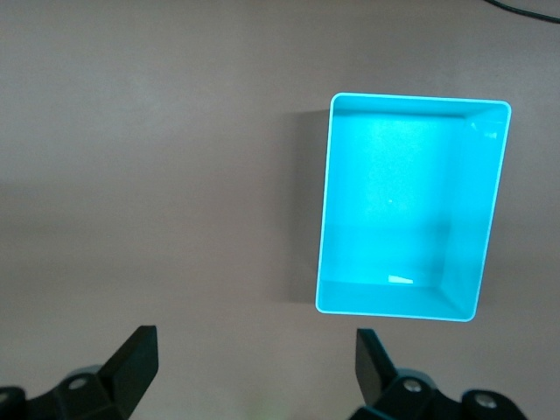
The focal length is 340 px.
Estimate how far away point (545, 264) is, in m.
0.59
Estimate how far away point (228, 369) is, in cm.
65.5
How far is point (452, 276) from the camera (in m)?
0.57
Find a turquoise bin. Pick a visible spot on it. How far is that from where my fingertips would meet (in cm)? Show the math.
Where the fingertips would meet: at (259, 334), depth ≈ 16.4 cm
Turquoise bin: at (413, 171), depth ≈ 56.5 cm
Forward = object depth − fingertip depth = 56.5 − 16.4 = 40.1 cm
Right of the fingertips ≈ 23.0 cm
Down from the fingertips ≈ -12.7 cm
Distance = √(forward² + right² + down²) = √(40.1² + 23.0² + (-12.7)²) = 47.9 cm
